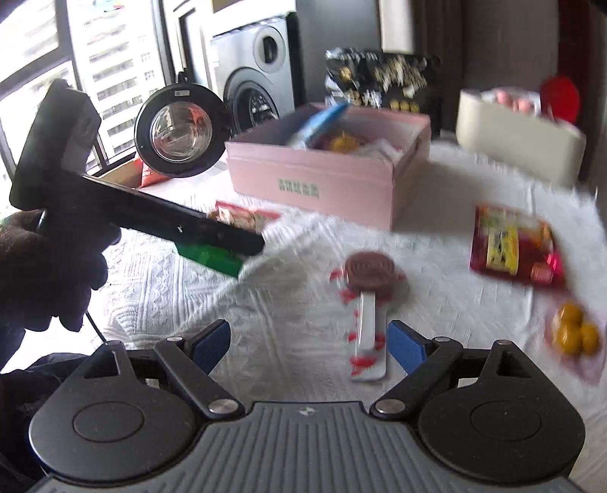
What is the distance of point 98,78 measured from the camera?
4.229 ft

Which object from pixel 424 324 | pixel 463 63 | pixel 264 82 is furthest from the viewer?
pixel 264 82

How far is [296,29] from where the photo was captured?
2.262 ft

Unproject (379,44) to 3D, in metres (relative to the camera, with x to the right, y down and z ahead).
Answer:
(0.164, -0.482, 0.494)

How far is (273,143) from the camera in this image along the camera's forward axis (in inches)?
14.59

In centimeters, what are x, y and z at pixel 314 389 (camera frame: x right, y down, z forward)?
(0.4, 7.9, 15.4)

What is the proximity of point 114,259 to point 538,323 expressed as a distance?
16.31 inches

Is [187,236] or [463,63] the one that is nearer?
[187,236]

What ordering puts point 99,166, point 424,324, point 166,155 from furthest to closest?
point 99,166 → point 166,155 → point 424,324

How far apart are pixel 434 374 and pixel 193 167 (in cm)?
145.5

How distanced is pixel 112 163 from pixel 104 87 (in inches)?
23.32

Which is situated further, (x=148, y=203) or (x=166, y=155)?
(x=166, y=155)

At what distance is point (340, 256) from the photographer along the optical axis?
0.24m

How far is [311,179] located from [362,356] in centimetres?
17.3

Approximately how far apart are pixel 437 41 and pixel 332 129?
1.556ft

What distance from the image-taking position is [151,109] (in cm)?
105.9

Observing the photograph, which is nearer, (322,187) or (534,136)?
(322,187)

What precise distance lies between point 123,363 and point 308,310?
0.475 feet

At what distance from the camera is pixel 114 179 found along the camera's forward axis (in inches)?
62.72

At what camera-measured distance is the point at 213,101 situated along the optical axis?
113.8cm

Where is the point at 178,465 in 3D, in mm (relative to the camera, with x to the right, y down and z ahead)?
(-23, 37, 36)

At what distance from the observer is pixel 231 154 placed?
30.6 centimetres

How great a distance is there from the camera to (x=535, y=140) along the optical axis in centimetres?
30.2
